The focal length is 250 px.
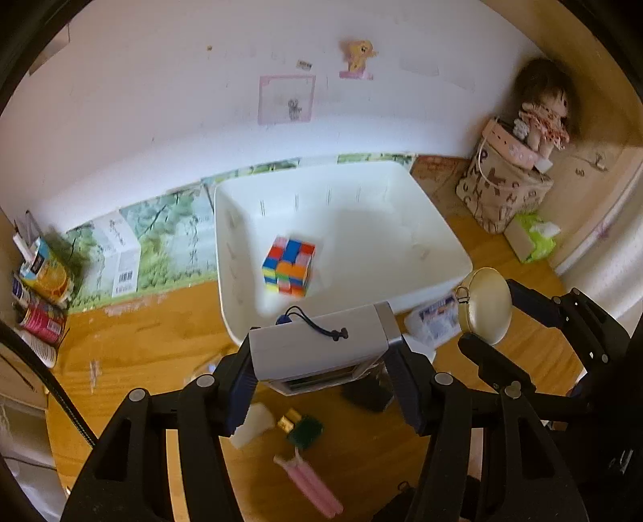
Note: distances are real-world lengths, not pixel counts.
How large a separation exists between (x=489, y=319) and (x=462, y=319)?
2.0 cm

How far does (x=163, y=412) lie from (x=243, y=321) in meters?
0.235

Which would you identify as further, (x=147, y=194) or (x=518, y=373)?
(x=147, y=194)

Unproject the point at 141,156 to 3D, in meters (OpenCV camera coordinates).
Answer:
(-0.244, -0.151, 0.242)

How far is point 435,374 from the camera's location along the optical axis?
7.7cm

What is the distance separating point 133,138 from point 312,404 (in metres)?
0.407

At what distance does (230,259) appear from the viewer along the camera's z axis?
0.325m

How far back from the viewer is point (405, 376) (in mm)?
84

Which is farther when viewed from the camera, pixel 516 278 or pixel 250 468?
pixel 516 278

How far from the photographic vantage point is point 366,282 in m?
0.357

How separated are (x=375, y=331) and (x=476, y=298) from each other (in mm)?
83

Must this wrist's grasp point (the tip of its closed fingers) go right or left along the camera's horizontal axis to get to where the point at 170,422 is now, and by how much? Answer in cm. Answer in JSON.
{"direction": "left", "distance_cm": 5.3}

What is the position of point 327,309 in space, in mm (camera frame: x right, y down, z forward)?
(8, 56, 330)

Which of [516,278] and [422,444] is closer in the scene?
[422,444]

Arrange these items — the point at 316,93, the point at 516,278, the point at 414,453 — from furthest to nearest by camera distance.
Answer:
the point at 516,278
the point at 316,93
the point at 414,453

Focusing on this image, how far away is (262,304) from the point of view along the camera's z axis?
1.071 ft

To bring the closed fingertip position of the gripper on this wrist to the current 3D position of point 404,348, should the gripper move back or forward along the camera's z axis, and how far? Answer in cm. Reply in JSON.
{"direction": "back", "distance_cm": 3.7}

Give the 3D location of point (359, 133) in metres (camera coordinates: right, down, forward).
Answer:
(0.057, -0.207, 0.335)

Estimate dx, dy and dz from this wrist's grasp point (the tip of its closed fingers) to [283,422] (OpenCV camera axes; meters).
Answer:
(-0.041, 0.129, 0.094)

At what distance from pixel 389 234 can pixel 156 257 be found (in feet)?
1.326

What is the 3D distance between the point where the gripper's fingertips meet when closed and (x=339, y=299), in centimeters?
21.1

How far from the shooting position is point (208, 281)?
339mm

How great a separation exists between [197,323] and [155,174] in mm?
220

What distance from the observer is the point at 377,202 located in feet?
1.489

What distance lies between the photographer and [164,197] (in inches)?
11.99

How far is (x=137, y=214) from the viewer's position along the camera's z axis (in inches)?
12.14

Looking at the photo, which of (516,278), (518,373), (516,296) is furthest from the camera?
(516,278)
